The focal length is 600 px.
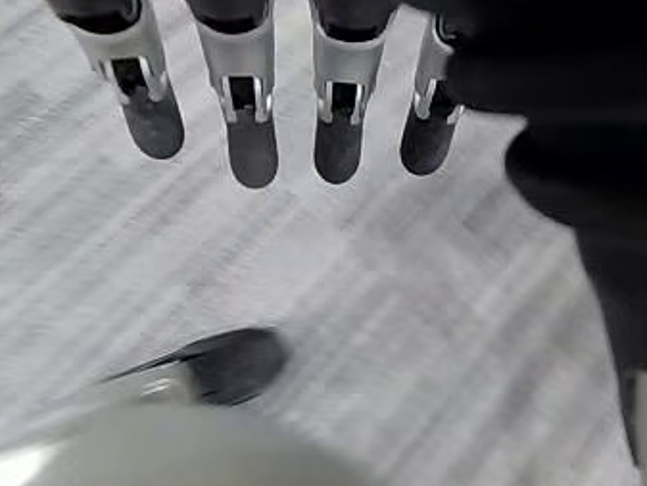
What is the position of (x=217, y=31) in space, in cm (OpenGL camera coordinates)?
(-2.4, 4.9, -14.4)

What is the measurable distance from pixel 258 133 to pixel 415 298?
42.5 cm

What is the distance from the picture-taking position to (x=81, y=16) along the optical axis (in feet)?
0.384

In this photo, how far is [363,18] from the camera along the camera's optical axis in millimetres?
142

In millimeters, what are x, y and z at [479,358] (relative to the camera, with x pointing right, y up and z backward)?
(154, -115, -587)

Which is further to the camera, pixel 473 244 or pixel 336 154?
pixel 473 244

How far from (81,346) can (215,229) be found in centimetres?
15.4

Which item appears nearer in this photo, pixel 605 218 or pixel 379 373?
pixel 605 218

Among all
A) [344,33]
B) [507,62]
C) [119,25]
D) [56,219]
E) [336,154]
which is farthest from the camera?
[56,219]

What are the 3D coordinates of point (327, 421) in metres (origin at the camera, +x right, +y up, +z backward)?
(0.004, -0.166, -0.549)

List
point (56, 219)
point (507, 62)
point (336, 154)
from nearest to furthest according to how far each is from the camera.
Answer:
point (507, 62)
point (336, 154)
point (56, 219)

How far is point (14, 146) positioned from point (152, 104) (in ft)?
1.494

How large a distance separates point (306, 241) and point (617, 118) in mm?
513

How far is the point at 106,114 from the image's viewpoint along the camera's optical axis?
1.840 ft

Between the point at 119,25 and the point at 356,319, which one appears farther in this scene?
the point at 356,319

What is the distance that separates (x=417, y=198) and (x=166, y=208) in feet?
0.792

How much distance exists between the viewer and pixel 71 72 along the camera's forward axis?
565mm

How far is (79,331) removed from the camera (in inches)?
20.60

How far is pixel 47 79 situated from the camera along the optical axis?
0.559m

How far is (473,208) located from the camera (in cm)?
60.8

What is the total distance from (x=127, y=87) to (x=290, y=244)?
0.423 m

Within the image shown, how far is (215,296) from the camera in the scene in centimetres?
54.7

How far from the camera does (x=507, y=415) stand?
58.5cm
